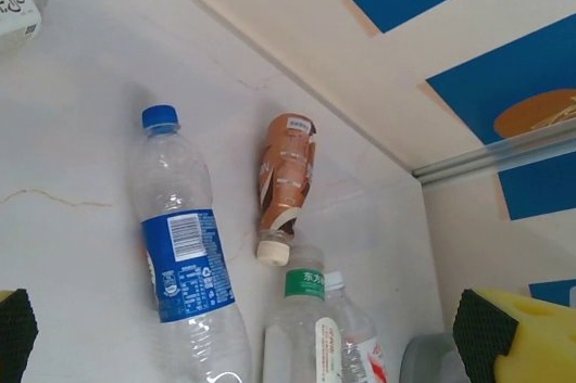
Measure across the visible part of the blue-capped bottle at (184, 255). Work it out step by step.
Actual size ≈ 5.7 cm
Opposite edges: (150, 262), (221, 249)
Size in the image = √((221 - 150)² + (262 - 249)²) = 72 px
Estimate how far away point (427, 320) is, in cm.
67.0
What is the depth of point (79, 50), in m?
0.37
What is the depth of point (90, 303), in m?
0.30
